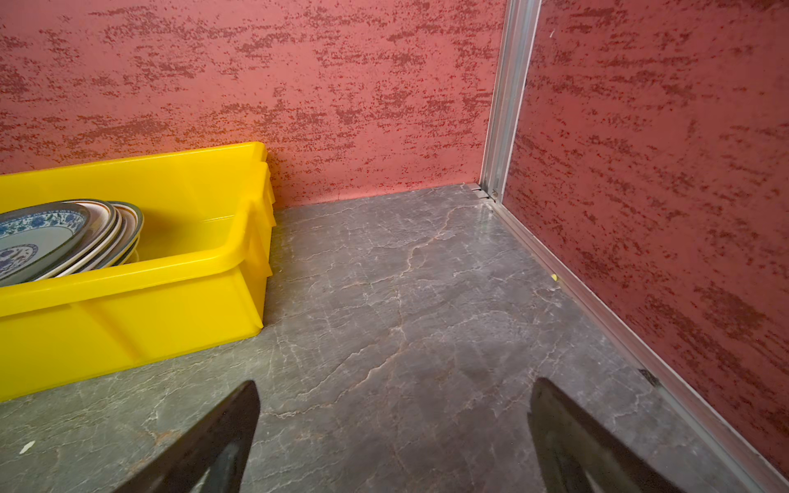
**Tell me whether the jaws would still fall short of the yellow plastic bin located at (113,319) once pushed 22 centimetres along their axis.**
No.

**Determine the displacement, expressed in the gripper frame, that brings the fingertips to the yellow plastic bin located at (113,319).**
Left by 19.8 centimetres; down by 4.6 centimetres; forward by 8.8 centimetres.

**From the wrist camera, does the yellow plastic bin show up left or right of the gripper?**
Left.

